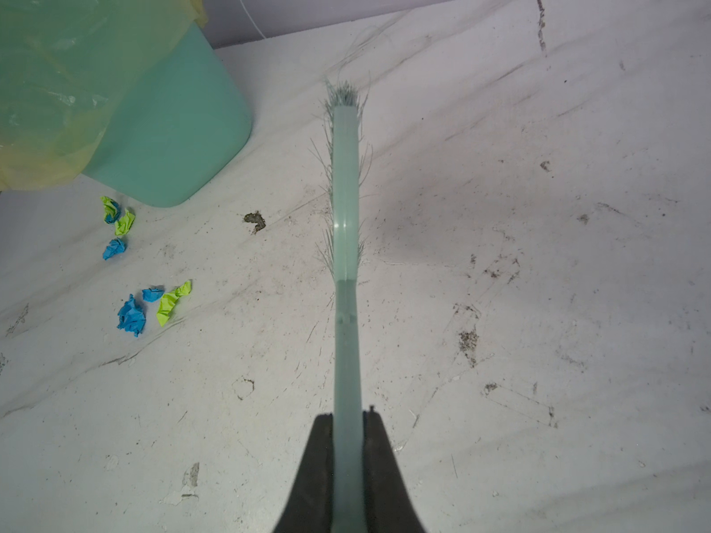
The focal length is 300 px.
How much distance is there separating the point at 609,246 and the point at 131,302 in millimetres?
483

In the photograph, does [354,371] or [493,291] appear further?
[493,291]

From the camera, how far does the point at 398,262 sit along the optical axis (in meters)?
0.29

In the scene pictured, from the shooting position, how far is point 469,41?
1.111 ft

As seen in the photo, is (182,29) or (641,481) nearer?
(641,481)

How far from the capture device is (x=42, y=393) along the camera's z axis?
35.6 centimetres

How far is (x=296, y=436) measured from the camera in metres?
0.27

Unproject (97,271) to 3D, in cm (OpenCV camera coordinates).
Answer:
(-34.3, 0.6, 38.7)

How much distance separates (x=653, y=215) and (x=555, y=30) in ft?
0.68

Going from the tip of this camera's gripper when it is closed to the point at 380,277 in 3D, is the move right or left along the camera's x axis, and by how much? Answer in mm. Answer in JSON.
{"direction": "right", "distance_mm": 28}

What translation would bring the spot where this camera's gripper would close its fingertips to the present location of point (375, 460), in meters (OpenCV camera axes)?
(0.009, -0.004, -0.022)

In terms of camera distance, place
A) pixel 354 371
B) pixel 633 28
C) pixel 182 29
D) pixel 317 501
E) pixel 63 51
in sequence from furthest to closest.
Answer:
pixel 633 28 → pixel 182 29 → pixel 63 51 → pixel 354 371 → pixel 317 501

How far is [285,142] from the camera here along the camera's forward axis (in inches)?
14.41

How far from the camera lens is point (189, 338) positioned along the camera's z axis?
1.068ft

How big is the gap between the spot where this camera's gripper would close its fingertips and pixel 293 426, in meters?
0.21

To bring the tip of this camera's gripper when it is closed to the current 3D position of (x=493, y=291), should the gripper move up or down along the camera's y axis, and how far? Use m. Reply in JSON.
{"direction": "up", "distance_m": 0.028}

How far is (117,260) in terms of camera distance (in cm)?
38.4

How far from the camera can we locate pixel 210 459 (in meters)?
0.28

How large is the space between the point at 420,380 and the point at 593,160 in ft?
0.79

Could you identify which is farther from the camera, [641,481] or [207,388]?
[207,388]

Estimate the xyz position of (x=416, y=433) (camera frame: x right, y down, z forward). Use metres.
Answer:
(0.049, 0.127, 0.250)

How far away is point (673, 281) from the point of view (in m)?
0.24

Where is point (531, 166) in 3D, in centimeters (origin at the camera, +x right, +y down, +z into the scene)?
(16.5, -8.8, 28.5)

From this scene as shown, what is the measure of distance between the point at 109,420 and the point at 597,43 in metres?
0.63

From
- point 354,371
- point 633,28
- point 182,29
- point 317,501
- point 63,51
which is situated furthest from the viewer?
point 633,28

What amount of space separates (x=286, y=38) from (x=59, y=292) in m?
0.46
